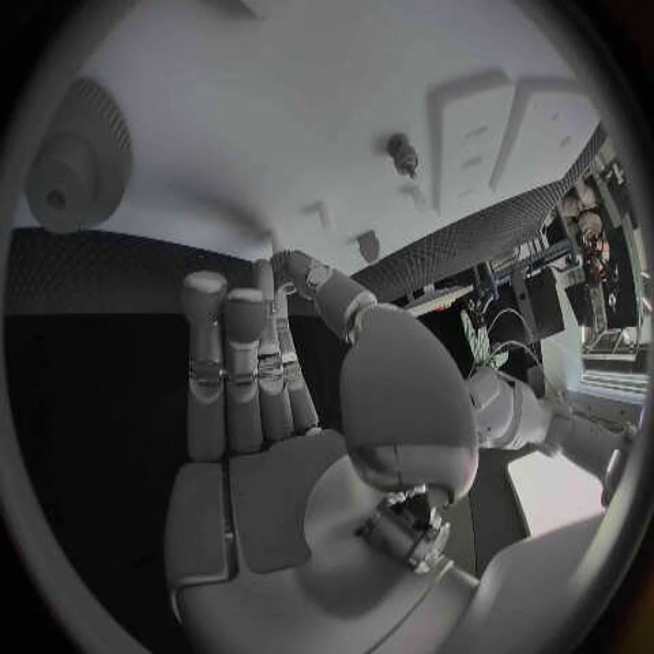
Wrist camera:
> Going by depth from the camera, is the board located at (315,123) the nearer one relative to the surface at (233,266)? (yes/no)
Yes
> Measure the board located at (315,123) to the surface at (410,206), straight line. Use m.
About 0.114 meters
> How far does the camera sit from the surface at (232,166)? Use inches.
About 2.8 inches
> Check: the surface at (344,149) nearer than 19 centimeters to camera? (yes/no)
Yes
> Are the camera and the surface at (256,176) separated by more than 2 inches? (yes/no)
Yes
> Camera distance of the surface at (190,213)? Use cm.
About 8.3 centimeters
